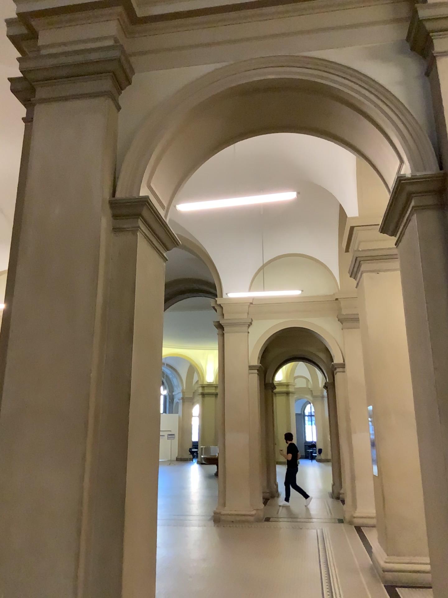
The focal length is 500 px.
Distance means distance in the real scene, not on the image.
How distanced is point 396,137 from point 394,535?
8.65ft

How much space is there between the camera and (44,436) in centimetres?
280

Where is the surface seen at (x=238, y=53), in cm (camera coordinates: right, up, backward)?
(11, 169, -351)

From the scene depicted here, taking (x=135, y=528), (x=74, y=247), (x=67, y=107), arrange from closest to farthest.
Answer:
1. (x=135, y=528)
2. (x=74, y=247)
3. (x=67, y=107)

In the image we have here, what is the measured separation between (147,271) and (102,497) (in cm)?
141

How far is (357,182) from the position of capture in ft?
13.3

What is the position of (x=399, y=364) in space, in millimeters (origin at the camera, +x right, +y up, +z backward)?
(1243, -507, -3508)

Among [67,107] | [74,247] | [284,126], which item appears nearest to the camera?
[74,247]

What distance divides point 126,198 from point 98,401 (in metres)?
1.32

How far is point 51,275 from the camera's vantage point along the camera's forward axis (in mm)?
3076

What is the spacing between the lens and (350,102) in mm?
3326

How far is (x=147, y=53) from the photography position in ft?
11.9

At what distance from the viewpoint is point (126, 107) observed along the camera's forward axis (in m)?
3.55

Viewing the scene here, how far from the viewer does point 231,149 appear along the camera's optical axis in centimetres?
415

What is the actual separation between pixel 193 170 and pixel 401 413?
2416mm

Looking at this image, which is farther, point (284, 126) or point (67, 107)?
point (284, 126)

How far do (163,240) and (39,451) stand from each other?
1649 mm

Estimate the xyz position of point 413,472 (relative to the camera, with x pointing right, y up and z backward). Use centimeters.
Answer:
(122, -115, -318)

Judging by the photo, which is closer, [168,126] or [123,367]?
[123,367]

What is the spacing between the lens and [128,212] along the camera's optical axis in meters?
3.27

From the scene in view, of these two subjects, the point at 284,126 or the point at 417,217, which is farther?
the point at 284,126

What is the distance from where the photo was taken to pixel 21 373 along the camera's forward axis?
9.64 ft

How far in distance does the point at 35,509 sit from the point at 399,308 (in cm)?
267
